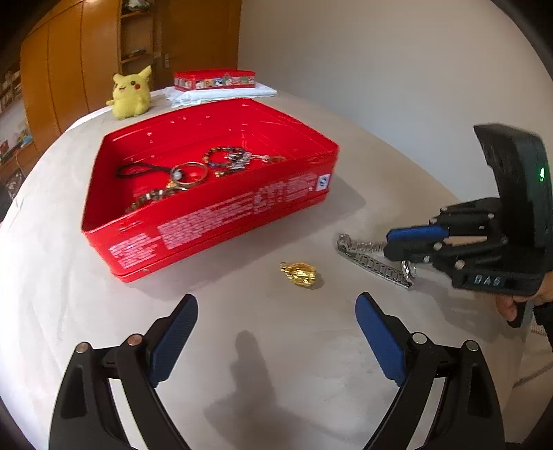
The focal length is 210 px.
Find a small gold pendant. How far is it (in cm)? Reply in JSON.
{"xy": [300, 273], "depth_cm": 17.1}
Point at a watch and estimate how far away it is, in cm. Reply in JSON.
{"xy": [369, 259], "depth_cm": 19.2}
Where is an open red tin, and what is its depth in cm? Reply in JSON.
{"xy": [221, 215], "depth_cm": 16.7}
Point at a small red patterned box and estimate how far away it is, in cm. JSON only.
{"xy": [214, 79], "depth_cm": 52.3}
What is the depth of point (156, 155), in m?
0.29
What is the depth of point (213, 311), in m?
0.15
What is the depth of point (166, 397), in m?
0.10
